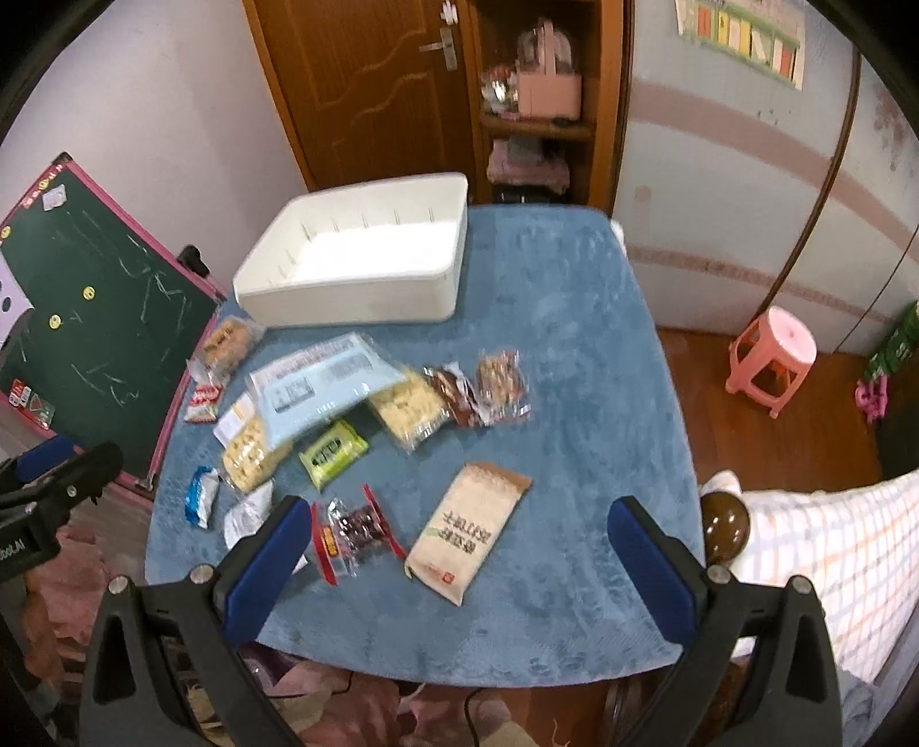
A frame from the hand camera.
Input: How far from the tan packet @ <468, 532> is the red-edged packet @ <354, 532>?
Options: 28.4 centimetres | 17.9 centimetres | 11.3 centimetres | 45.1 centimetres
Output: 11.3 centimetres
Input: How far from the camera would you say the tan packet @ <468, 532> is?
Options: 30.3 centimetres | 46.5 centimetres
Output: 30.3 centimetres
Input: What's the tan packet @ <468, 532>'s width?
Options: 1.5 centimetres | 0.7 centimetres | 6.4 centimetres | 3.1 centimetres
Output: 6.4 centimetres
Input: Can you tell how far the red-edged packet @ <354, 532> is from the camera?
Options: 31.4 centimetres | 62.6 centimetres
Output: 31.4 centimetres
